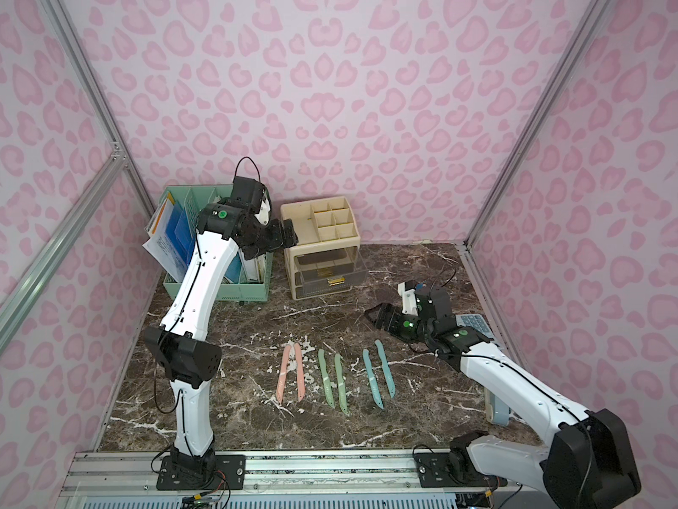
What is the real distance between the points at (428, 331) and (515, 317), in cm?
58.2
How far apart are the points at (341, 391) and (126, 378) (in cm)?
61.4
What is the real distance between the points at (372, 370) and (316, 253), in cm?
37.3
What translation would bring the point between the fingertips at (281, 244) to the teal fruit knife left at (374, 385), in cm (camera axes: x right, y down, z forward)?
25.6, 38.6, 6.1
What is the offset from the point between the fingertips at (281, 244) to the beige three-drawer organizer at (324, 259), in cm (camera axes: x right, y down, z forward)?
12.3, 3.2, 15.3
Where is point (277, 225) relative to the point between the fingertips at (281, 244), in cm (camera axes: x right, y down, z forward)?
-0.2, -3.5, -10.3
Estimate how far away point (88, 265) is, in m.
0.847
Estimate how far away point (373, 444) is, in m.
0.790
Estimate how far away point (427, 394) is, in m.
0.868
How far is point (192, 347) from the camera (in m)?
0.485
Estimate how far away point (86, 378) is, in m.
0.826
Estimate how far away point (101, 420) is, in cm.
87.9
